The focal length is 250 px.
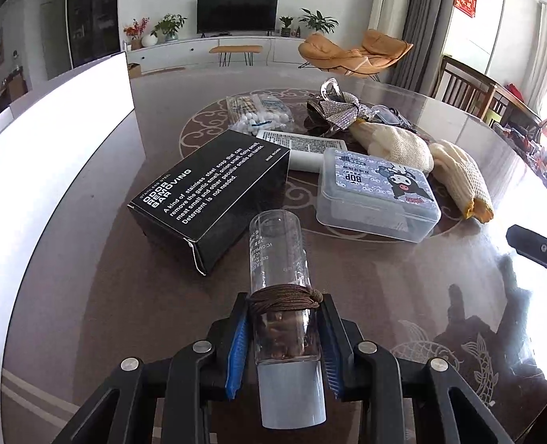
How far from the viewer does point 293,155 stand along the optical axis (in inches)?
7.41

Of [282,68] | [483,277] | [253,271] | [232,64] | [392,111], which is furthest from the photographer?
[232,64]

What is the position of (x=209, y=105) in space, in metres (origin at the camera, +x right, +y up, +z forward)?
(-0.087, 0.160, 0.299)

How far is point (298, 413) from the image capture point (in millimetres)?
70

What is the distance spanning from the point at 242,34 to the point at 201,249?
9.481 feet

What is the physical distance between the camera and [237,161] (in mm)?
151

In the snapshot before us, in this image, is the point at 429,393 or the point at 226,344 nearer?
the point at 429,393

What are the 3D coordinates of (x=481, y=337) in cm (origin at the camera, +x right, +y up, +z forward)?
(14.1, -7.5, 10.7)

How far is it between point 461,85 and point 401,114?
206.1cm

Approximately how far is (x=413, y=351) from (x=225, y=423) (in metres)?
0.105

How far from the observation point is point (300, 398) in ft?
0.242

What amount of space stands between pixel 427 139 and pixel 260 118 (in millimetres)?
253

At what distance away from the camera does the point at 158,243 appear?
13.3 cm

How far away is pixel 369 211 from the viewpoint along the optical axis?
0.144m

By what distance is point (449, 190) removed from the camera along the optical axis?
19.9 centimetres

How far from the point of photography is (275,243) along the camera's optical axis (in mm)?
111

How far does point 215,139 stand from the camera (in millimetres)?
168

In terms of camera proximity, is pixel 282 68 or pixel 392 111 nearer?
pixel 392 111

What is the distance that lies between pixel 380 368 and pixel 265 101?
0.269 metres

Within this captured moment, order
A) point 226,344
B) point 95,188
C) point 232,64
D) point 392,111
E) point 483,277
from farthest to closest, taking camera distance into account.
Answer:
point 232,64
point 392,111
point 95,188
point 483,277
point 226,344

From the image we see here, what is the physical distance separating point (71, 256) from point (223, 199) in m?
0.124

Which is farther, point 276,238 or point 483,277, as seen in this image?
point 483,277

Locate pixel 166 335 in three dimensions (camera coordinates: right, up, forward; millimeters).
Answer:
(-55, -57, 107)
